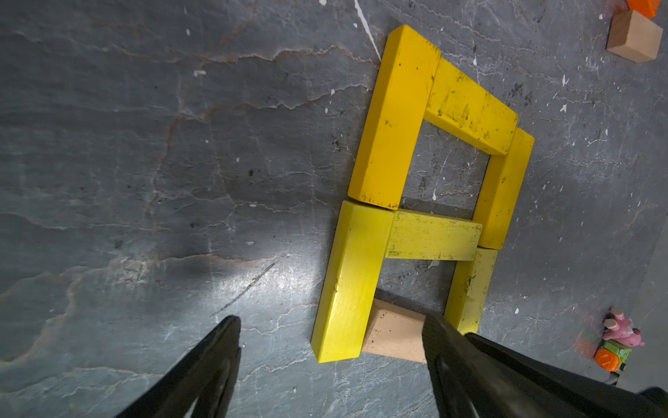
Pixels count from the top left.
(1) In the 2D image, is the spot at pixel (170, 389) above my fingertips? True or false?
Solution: false
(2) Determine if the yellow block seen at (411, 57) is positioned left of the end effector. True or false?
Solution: false
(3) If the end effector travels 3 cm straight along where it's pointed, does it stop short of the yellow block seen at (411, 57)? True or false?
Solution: true
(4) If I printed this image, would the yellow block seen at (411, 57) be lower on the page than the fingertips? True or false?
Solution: false
